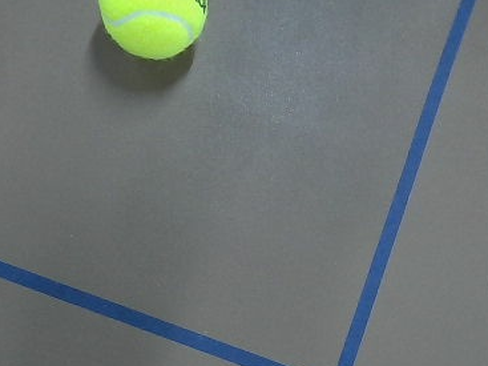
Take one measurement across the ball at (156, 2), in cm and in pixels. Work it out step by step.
True size ≈ 6.5 cm
Endpoints: (99, 2), (206, 2)
Apparent size = 206 − 99 = 107 px
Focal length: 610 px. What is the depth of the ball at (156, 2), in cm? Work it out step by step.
Depth = focal length × true size ÷ apparent size = 610 × 6.5 ÷ 107 = 37.1 cm
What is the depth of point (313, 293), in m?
0.404
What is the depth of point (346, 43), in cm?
42.4
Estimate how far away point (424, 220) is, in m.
0.414
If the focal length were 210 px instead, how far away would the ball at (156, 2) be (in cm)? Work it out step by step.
Depth = focal length × true size ÷ apparent size = 210 × 6.5 ÷ 107 = 12.8 cm
